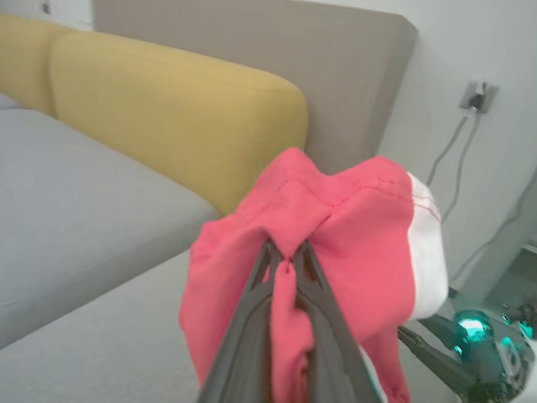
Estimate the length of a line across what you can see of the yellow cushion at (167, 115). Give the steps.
Actual size ≈ 38.3 cm
Edge pixels: (141, 161), (202, 55)
Size in the image = sqrt((202 - 141)^2 + (161 - 55)^2) = 122 px
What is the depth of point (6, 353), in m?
0.357
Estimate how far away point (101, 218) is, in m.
0.653
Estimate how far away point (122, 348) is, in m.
0.372
